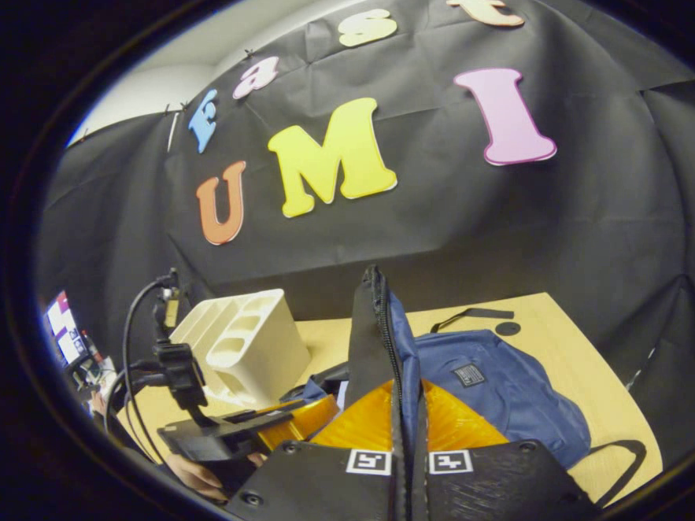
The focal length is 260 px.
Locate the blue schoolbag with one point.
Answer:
(511, 394)

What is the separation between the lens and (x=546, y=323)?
407 mm

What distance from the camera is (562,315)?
1.345 feet

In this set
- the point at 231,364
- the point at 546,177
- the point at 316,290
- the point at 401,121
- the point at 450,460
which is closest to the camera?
the point at 450,460

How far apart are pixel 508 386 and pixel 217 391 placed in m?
0.577

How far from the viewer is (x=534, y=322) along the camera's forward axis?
429 millimetres

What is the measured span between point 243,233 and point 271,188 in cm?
20.4

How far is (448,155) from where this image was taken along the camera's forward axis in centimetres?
49.7

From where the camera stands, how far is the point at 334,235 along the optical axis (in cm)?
67.3

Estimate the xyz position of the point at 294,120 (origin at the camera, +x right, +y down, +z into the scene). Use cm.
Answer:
(-18.1, -47.2, 65.8)

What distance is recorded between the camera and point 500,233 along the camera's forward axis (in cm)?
49.8

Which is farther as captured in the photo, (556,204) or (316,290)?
(316,290)

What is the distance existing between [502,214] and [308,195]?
0.491 m

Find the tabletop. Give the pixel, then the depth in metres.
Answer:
(597, 378), 0.207 metres

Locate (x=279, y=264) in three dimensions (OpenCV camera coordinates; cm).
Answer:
(-21.0, 1.0, 78.2)

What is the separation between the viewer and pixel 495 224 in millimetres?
495

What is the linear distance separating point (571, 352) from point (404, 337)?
0.397 metres

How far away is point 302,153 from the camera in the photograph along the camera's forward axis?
26.26 inches

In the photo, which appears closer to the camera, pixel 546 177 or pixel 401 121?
pixel 546 177
